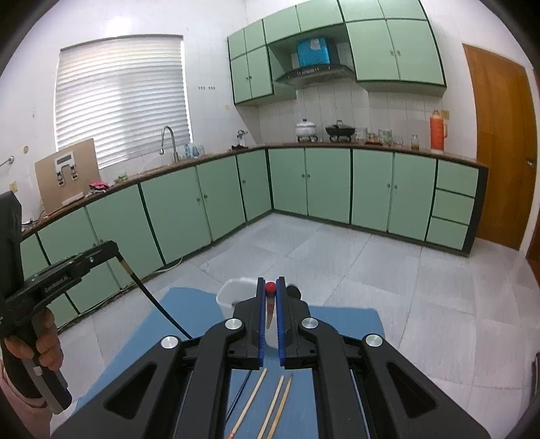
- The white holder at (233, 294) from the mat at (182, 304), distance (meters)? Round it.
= 0.2
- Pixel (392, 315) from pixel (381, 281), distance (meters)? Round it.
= 0.3
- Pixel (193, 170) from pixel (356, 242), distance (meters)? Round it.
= 1.5
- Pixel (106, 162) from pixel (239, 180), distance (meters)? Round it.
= 1.3
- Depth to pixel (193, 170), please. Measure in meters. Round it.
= 1.5
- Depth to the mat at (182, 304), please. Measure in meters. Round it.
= 0.5
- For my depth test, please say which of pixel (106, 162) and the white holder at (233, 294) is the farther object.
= pixel (106, 162)
